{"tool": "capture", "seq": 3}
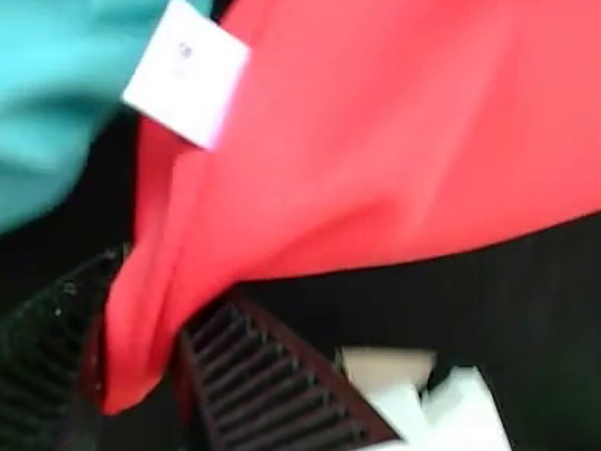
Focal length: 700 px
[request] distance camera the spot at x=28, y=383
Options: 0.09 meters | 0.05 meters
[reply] 0.09 meters
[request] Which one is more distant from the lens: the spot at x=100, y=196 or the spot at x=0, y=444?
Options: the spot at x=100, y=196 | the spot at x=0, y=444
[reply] the spot at x=100, y=196
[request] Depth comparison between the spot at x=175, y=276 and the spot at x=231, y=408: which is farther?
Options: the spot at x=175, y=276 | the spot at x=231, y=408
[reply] the spot at x=175, y=276
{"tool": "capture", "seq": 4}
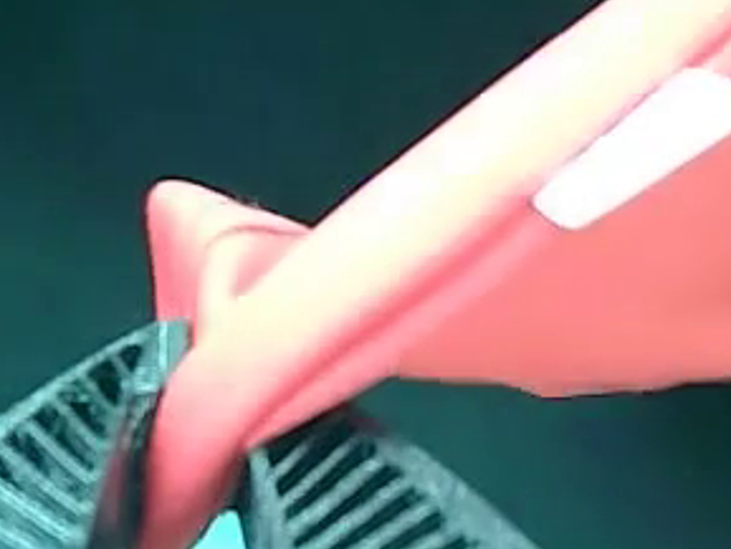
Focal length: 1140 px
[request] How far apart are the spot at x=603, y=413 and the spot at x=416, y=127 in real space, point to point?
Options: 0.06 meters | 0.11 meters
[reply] 0.11 meters
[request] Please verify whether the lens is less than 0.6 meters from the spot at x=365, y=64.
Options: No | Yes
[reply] Yes
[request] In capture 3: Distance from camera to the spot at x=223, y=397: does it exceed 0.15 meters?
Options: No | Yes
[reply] No
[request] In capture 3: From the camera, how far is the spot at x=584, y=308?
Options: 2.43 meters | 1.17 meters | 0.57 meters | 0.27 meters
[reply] 0.27 meters
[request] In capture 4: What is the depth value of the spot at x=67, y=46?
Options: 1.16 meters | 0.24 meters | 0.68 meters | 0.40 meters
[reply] 0.40 meters
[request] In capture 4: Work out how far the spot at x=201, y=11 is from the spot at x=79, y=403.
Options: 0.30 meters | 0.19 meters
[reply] 0.30 meters
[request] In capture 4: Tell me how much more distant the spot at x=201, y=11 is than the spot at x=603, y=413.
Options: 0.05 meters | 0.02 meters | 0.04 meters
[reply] 0.05 meters
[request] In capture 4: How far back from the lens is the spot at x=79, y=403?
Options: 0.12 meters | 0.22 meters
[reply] 0.12 meters
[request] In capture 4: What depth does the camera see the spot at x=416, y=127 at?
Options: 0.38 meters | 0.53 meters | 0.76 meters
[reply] 0.38 meters
